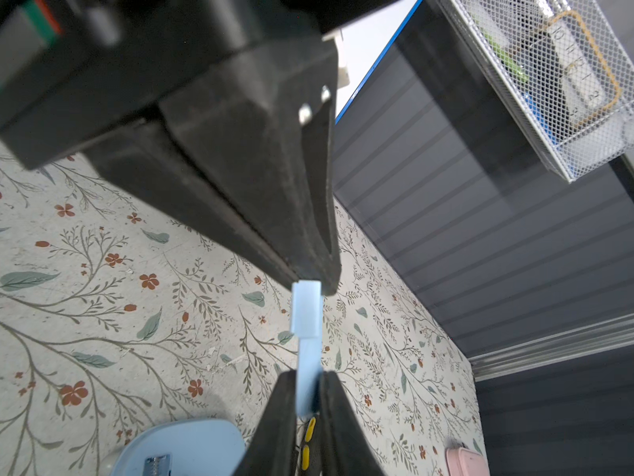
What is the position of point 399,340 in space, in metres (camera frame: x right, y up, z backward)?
(0.166, -0.193, -0.546)

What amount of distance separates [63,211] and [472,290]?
77.5 centimetres

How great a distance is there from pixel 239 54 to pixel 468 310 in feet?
2.62

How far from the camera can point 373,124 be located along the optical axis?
585 millimetres

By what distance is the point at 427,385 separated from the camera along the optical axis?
1.761 feet

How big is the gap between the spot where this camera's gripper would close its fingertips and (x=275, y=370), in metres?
0.25

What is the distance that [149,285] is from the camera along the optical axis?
0.27 metres

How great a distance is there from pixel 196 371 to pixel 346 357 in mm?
230

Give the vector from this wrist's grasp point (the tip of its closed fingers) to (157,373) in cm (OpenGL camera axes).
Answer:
(-14.0, -6.2, -13.9)

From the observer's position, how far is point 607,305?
59.3 cm

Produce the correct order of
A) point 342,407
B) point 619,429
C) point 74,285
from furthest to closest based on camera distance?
point 619,429
point 74,285
point 342,407

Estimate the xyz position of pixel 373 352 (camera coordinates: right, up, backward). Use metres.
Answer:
(0.097, -0.184, -0.465)

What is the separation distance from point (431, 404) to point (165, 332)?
0.49 m

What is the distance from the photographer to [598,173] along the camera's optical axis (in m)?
0.50

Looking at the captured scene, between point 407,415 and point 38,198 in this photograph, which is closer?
point 38,198

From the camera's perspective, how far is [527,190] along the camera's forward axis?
54.9 cm

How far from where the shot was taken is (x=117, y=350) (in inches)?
8.75

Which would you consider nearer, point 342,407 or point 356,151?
point 342,407

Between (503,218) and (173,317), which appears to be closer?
(173,317)

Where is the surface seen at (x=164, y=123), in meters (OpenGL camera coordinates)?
(-0.029, 0.020, -0.050)

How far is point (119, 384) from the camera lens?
0.698 ft

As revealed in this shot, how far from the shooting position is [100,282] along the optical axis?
23.7 centimetres

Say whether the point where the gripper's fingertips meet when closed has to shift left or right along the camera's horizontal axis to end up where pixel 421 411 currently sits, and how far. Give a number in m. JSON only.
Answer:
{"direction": "right", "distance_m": 0.186}

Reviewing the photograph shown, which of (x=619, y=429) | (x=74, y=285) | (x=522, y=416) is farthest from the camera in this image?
(x=522, y=416)

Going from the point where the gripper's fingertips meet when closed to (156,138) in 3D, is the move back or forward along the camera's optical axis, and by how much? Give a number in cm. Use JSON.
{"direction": "back", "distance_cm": 4.6}

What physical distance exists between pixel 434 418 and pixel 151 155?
0.60 meters

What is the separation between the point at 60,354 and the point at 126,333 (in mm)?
43
